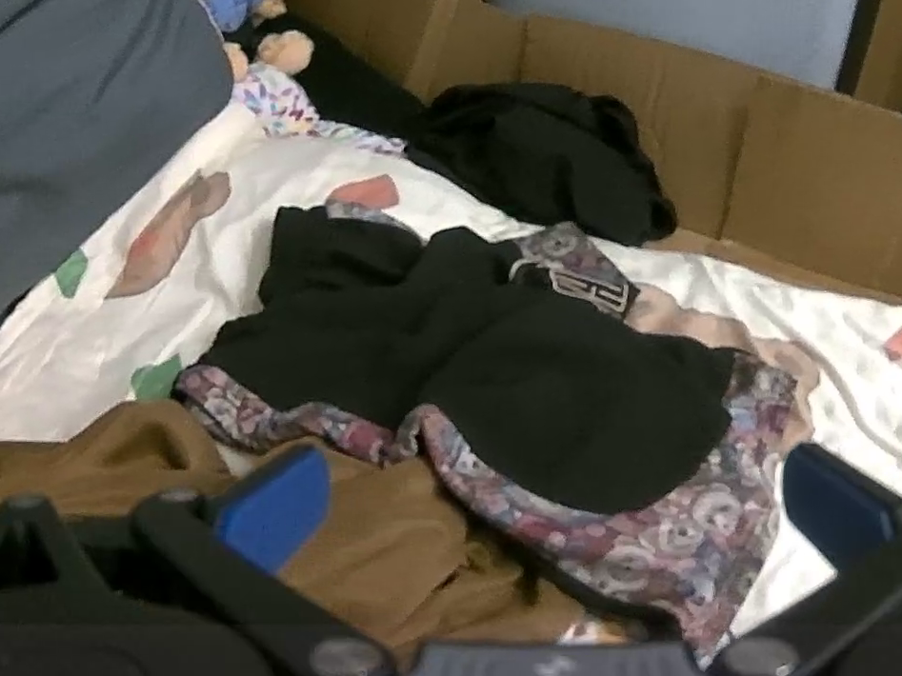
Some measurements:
### Can you estimate how long the black garment at (x=551, y=155) is (mm)?
Measured end to end, the black garment at (x=551, y=155) is approximately 300mm.

### If you measured from the camera, would the cardboard at (x=800, y=185) or the grey pillow at (x=7, y=48) be closer?
Of the grey pillow at (x=7, y=48) and the cardboard at (x=800, y=185), the one nearer the lens is the grey pillow.

### What's the z-distance of the black garment at (x=551, y=155) from the camera (mm)?
In camera coordinates, the black garment at (x=551, y=155) has a depth of 772mm.

